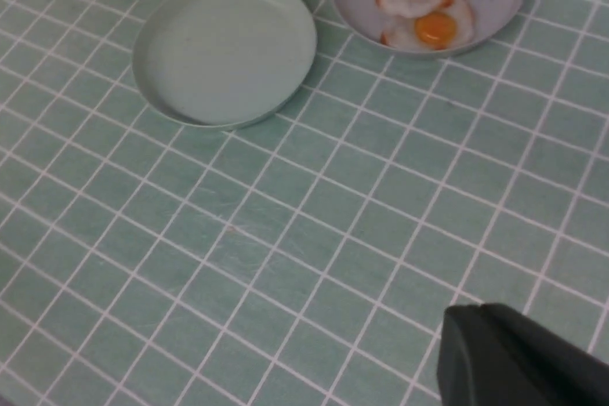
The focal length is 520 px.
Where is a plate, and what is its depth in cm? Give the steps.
Position in the image: (223, 57)
Opposite edges: (132, 64), (311, 64)
Size in the image = 311 − 132 = 179 px
Physical size ≈ 18.9 cm
Distance = focal length × physical size / size in the image = 520 × 18.9 / 179 = 54.9 cm
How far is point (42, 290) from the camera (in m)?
0.47
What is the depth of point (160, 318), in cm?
44.3
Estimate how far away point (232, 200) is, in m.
0.48
